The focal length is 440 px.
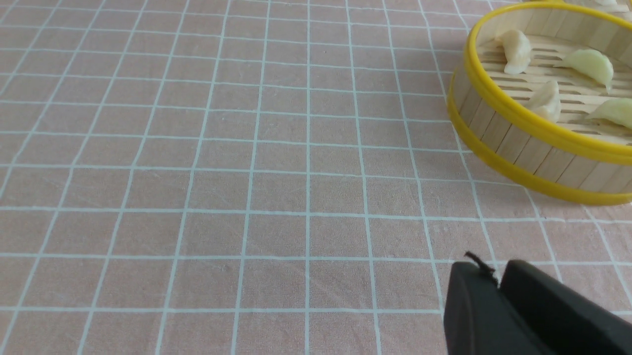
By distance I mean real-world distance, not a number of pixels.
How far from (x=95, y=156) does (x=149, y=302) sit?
15.0cm

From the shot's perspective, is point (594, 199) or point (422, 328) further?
point (594, 199)

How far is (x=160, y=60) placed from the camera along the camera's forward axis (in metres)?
0.467

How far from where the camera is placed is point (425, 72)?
484 mm

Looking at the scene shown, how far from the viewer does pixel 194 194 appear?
0.365 m

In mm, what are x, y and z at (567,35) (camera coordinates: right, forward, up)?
(270, 487, 161)

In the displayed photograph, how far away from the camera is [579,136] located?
34.3 centimetres

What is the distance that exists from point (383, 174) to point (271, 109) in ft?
0.420

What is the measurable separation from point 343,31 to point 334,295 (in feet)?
1.081

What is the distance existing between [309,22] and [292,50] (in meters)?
0.058

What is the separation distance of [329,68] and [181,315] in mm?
295

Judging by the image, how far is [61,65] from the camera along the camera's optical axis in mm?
452

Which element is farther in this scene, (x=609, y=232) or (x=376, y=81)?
(x=376, y=81)

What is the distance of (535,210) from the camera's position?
37.5cm

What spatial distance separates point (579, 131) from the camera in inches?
16.00

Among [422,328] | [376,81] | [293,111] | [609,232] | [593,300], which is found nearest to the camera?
[422,328]

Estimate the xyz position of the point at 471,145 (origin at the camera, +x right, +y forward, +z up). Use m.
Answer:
(0.141, 0.414, 0.035)

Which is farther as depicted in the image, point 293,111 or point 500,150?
point 293,111

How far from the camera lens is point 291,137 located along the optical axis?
412mm

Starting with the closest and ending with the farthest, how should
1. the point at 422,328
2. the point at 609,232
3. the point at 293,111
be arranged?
the point at 422,328
the point at 609,232
the point at 293,111

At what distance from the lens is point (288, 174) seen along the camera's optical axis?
1.257 feet

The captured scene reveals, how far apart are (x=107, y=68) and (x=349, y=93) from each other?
24.7 cm

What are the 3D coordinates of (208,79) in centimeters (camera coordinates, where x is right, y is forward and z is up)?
(-11.2, 45.4, 10.5)
